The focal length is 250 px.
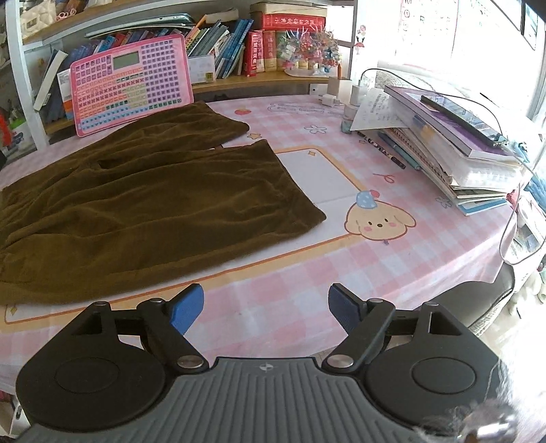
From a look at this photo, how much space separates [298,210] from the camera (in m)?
0.29

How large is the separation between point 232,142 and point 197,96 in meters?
0.31

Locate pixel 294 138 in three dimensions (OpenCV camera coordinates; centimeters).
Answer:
(5.5, -16.2, 44.1)

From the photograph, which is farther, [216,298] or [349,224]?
[349,224]

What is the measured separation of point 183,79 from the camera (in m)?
0.54

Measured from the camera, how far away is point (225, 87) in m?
0.60

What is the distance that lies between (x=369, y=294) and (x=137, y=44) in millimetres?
720

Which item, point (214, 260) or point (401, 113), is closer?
point (214, 260)

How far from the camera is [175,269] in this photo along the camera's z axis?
23.1 cm

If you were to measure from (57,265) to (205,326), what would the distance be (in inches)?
7.24

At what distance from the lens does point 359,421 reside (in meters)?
0.04

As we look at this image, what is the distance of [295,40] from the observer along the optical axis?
58.1cm

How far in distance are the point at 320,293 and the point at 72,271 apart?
25.5cm

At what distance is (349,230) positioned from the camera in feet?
0.91

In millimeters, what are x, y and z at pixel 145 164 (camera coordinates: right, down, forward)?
(-171, -92, 335)

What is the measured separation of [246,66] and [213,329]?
2.321 feet

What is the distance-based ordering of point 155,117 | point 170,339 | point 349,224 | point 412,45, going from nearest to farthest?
point 170,339 < point 349,224 < point 155,117 < point 412,45

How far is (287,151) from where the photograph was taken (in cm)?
40.4

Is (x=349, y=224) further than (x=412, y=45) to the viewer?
No

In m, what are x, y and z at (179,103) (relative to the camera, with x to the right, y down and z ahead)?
(-0.211, -0.311, 0.561)

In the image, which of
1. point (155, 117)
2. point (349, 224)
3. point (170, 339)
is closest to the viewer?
point (170, 339)

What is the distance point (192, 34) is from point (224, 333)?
713mm

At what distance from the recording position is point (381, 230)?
280 mm
